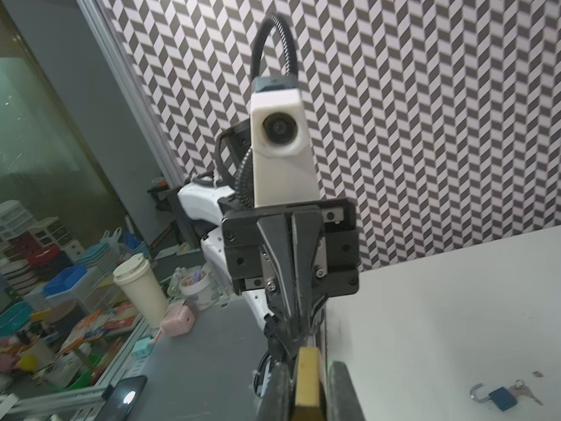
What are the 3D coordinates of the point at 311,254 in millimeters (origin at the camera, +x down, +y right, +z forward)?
(25, 20, 168)

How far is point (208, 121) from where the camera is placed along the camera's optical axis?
0.692 metres

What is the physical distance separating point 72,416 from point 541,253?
109.5cm

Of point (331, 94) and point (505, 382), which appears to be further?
point (331, 94)

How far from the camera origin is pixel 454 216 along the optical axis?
706 millimetres

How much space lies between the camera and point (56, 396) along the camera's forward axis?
27.23 inches

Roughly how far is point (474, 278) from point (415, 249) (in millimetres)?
185

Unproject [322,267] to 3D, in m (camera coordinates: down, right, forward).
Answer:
(0.040, 0.032, 0.203)

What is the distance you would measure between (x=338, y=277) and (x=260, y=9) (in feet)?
1.908

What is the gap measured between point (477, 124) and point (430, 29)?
0.222 metres

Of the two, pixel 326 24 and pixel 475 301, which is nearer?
pixel 475 301

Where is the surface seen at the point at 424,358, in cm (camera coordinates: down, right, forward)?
(24.3, 25.3, 46.7)

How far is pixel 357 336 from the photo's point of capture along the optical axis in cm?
55.5

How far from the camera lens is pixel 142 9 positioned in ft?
2.047

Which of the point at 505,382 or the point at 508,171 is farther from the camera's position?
the point at 508,171

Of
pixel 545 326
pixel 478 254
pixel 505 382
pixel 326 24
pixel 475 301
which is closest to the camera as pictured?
pixel 505 382

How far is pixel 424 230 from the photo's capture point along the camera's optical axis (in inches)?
28.78

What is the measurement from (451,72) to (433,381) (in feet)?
1.880

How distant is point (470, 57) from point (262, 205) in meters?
0.618

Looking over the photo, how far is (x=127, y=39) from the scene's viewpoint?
650 millimetres

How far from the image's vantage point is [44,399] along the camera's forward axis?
699 mm

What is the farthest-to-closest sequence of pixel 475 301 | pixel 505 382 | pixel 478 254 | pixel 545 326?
1. pixel 478 254
2. pixel 475 301
3. pixel 545 326
4. pixel 505 382

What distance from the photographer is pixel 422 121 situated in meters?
0.632
